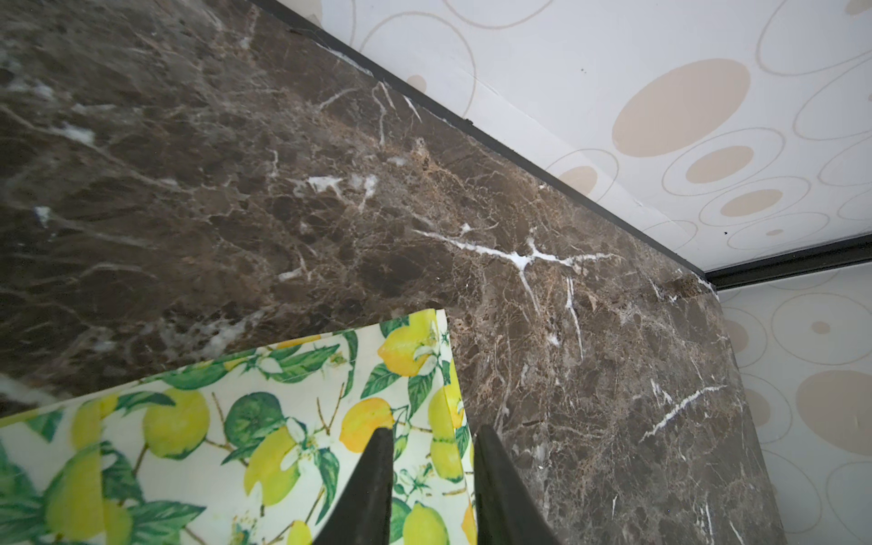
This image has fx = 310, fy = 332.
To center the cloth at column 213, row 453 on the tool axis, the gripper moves 8 centimetres to the left and 2 centimetres down.
